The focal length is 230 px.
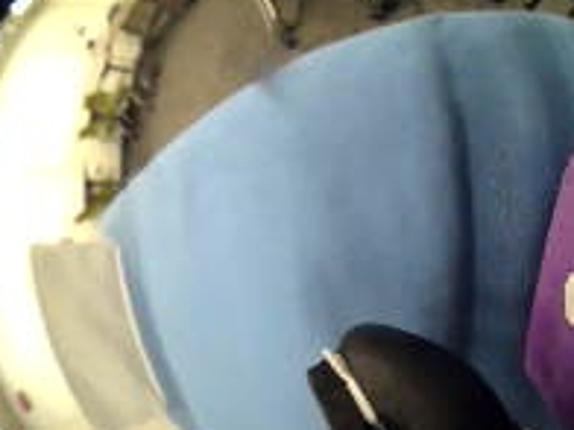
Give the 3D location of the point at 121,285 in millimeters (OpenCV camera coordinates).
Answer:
(-272, 112, 312)

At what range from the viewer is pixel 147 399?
284 millimetres

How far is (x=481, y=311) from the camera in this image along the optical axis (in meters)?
0.062

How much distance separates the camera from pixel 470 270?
66 millimetres

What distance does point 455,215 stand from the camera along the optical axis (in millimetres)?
70

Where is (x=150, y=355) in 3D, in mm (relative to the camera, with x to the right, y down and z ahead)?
(-223, 223, 293)

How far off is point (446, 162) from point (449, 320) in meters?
0.061

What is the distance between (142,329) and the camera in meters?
0.298

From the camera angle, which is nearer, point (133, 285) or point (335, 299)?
point (335, 299)

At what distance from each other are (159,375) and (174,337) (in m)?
0.162

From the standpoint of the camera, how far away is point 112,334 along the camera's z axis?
28.4 cm

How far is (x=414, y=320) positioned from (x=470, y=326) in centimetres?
2.3

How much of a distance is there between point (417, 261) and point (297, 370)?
9.4cm

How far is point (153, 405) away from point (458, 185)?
511 millimetres

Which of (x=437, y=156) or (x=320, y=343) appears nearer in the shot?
(x=437, y=156)

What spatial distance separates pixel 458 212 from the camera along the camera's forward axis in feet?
0.227

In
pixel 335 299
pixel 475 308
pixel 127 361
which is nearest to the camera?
pixel 475 308

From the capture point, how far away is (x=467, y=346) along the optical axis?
0.211ft

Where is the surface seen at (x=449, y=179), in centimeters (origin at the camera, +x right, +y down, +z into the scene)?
(5.9, -1.3, 7.1)

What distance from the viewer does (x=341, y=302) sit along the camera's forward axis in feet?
0.325

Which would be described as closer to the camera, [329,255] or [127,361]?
[329,255]

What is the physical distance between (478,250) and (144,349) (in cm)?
44.9

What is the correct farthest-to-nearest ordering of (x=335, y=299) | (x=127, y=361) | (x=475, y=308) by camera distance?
(x=127, y=361)
(x=335, y=299)
(x=475, y=308)
